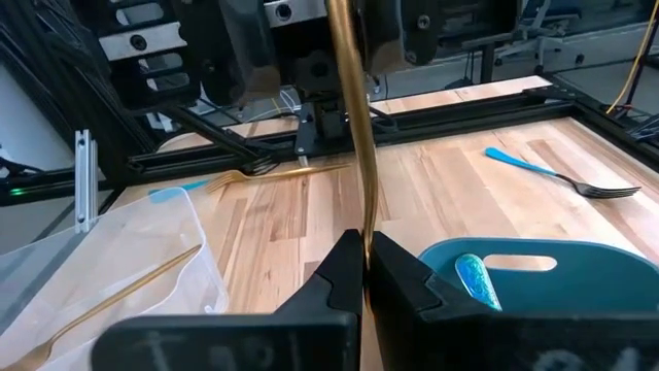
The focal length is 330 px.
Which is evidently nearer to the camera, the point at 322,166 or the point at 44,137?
the point at 322,166

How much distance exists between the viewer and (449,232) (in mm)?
355

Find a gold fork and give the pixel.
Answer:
(354, 123)

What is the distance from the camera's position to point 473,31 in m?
0.154

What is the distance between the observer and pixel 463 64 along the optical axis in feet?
10.303

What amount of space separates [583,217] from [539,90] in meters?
0.293

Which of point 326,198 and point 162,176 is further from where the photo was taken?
point 162,176

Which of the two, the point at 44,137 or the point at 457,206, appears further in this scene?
the point at 44,137

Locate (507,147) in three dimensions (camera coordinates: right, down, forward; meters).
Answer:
(0.239, -0.052, 0.466)

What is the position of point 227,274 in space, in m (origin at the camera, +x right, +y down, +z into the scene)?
(-0.116, 0.096, 0.356)

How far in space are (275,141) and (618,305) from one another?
479 mm

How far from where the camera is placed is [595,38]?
9.364ft

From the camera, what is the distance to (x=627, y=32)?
2838 millimetres

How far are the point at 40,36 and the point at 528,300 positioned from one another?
23.92 inches

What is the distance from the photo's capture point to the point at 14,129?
2017 millimetres

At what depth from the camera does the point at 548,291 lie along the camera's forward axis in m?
0.238

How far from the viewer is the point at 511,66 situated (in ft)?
9.591

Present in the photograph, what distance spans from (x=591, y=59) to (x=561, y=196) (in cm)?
323.5
